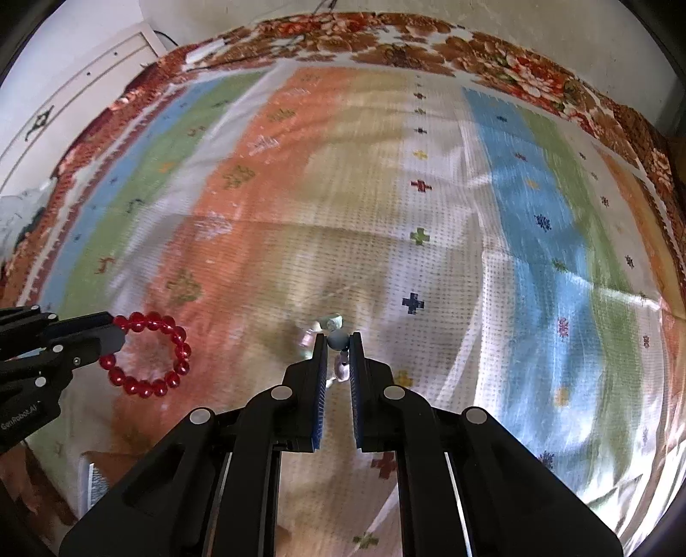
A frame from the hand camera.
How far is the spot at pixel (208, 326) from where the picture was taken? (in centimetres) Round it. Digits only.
19
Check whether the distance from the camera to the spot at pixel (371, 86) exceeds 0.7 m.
No
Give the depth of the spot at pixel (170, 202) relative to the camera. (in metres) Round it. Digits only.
0.25
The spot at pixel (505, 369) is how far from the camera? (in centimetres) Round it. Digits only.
16
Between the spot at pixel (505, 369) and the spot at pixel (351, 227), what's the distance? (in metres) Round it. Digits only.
0.17
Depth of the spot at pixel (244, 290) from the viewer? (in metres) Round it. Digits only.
0.20
